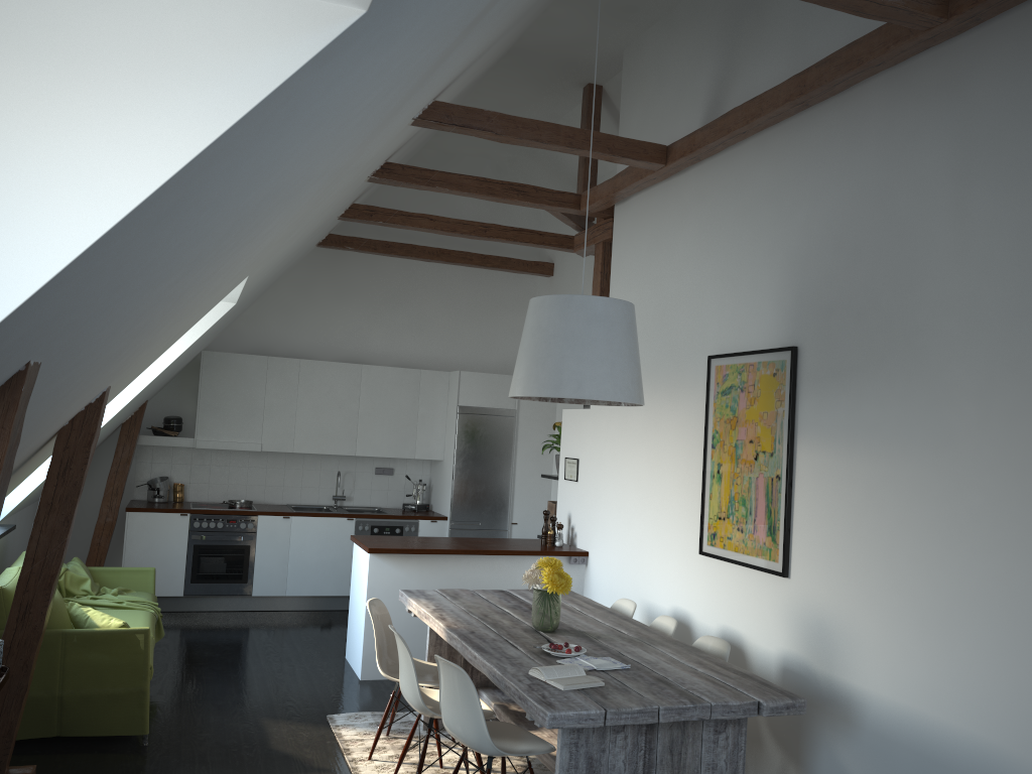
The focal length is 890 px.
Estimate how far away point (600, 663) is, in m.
3.907
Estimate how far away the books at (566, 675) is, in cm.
362.7
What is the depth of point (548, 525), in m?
7.027
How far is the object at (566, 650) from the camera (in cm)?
406.4
